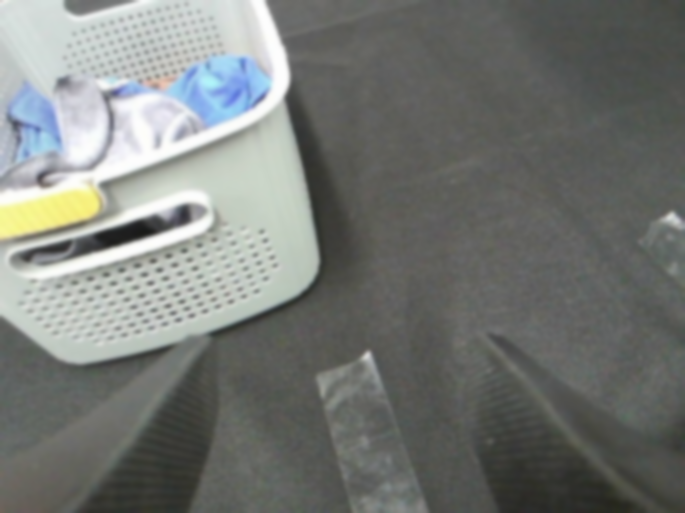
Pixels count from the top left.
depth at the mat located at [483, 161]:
52 centimeters.
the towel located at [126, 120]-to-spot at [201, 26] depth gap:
10 centimeters.
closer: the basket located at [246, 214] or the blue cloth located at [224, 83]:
The basket.
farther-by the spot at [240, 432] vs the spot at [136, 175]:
9 centimeters.
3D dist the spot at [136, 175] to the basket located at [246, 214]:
8 centimeters.
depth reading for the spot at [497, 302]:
41 centimeters.
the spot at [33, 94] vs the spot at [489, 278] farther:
The spot at [33, 94].
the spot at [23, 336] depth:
46 centimeters.
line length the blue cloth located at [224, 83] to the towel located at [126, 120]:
10 centimeters.
